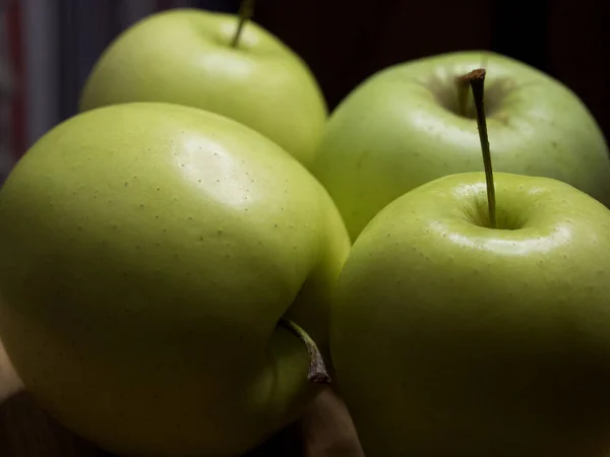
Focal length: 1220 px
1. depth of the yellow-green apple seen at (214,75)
The yellow-green apple seen at (214,75) has a depth from the camera of 36.6 centimeters.
